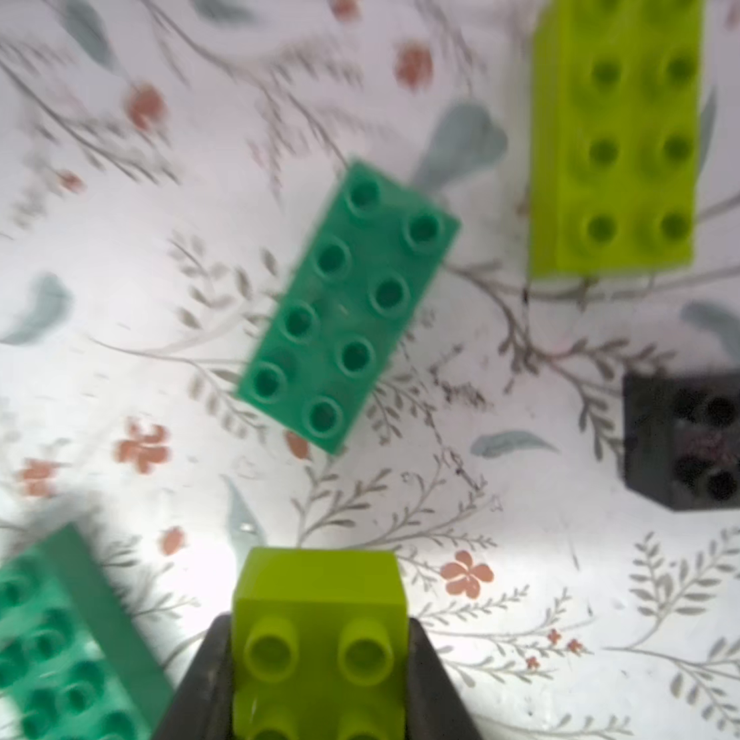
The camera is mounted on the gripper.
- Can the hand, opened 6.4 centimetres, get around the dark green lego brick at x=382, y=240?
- Yes
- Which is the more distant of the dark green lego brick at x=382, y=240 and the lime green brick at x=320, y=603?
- The dark green lego brick
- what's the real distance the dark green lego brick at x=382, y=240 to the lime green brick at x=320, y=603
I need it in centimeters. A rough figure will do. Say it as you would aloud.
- Eight centimetres
